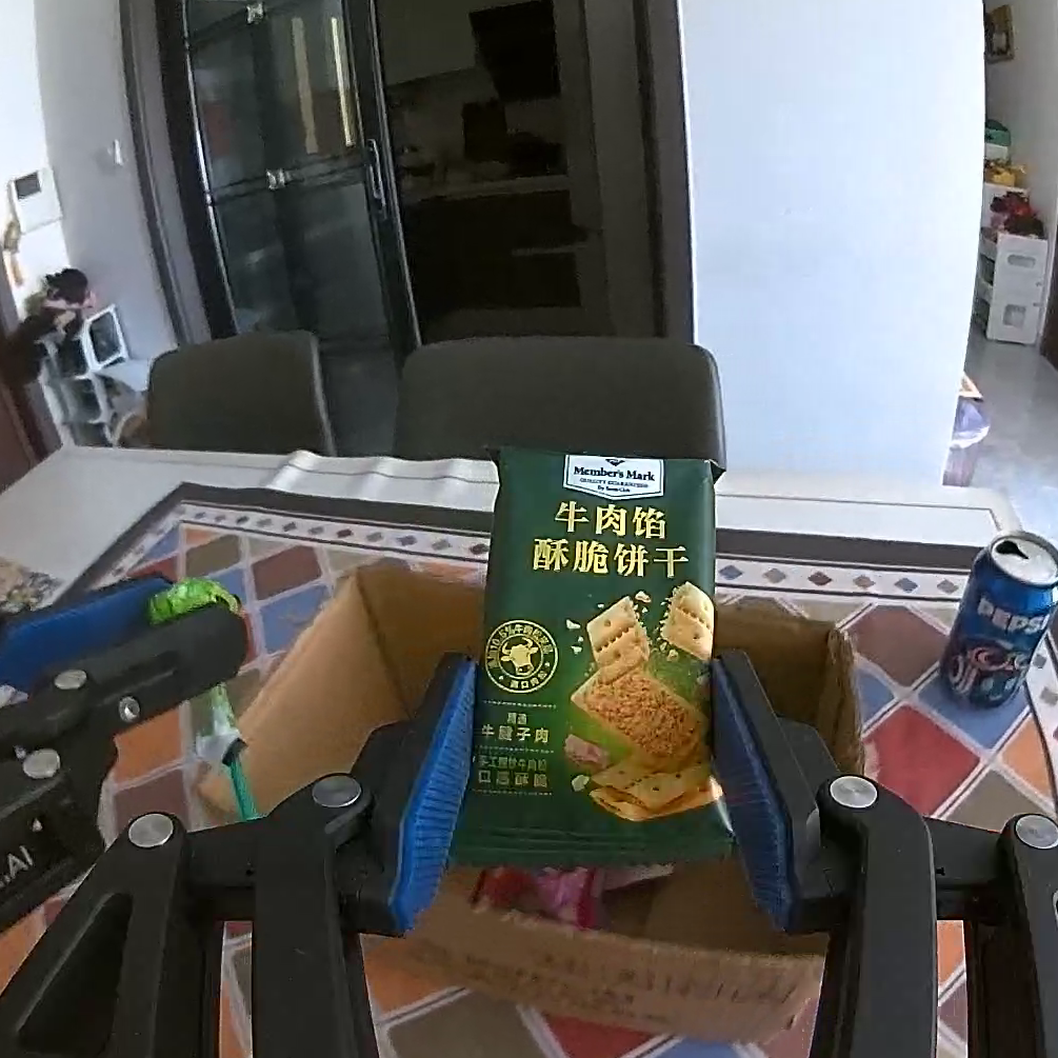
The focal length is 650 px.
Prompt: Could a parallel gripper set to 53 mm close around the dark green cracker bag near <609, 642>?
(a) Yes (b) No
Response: a

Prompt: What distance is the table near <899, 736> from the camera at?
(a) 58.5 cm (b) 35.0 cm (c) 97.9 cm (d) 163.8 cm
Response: b

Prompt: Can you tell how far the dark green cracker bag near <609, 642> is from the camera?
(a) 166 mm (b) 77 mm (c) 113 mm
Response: c

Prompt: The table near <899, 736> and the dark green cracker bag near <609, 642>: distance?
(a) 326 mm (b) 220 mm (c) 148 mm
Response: a

